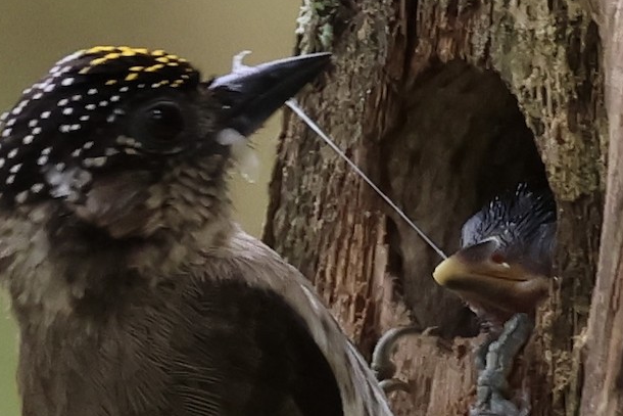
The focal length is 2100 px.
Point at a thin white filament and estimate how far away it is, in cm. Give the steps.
Pixel: (364, 176)
Edge pixels: (286, 101), (444, 258)
Size in pixels = sqrt((444 - 286)^2 + (258 - 101)^2) = 223 px
True size ≈ 2.2 cm
Distance from the camera = focal length * true size / size in pixels = 2100 * 2.2 / 223 = 20.7 cm
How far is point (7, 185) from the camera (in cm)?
20.0
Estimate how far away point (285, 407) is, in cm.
19.8
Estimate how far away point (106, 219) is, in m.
0.198
